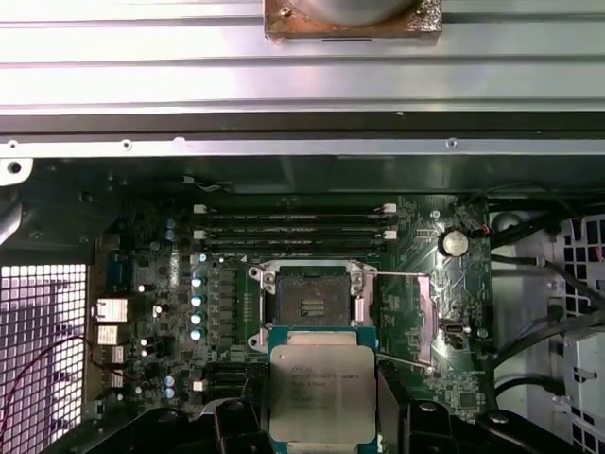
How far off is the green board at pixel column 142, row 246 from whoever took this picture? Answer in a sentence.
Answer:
Looking through the camera, the green board at pixel column 142, row 246 is about 0.306 m away.
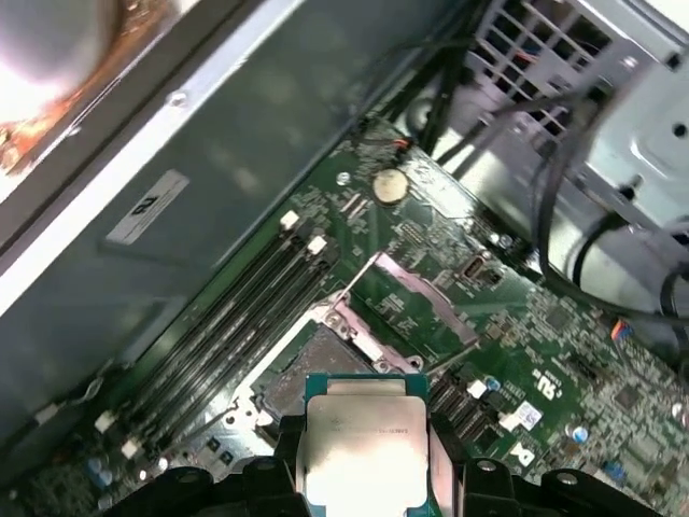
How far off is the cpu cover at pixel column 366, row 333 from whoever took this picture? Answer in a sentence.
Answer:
Looking through the camera, the cpu cover at pixel column 366, row 333 is about 0.231 m away.
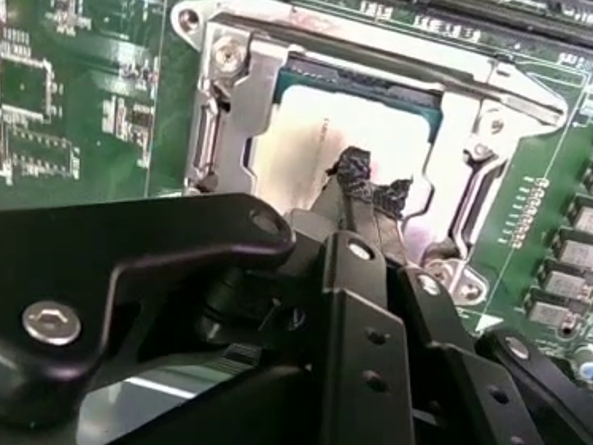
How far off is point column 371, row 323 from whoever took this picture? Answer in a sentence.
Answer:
Looking through the camera, point column 371, row 323 is about 0.094 m away.
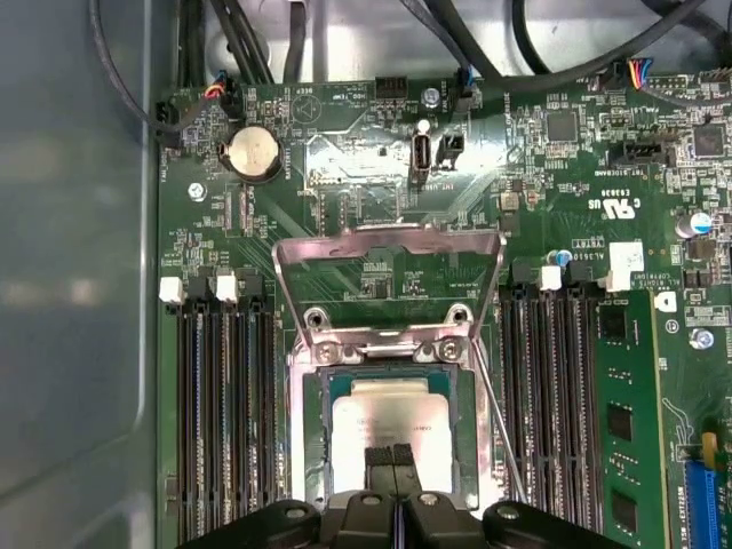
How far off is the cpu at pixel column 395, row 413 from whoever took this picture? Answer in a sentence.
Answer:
Looking through the camera, the cpu at pixel column 395, row 413 is about 0.166 m away.
